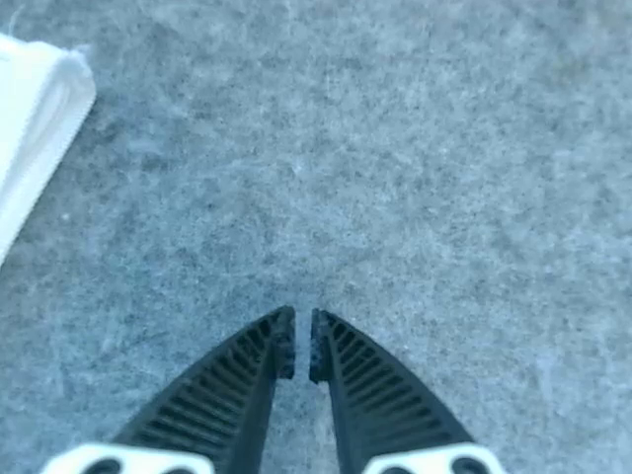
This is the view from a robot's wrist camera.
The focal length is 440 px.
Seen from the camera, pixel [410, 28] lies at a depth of 15cm.
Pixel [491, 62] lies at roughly 14cm from the camera.
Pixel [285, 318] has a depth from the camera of 12cm.
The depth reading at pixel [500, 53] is 14cm.
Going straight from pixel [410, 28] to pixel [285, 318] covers 10cm.
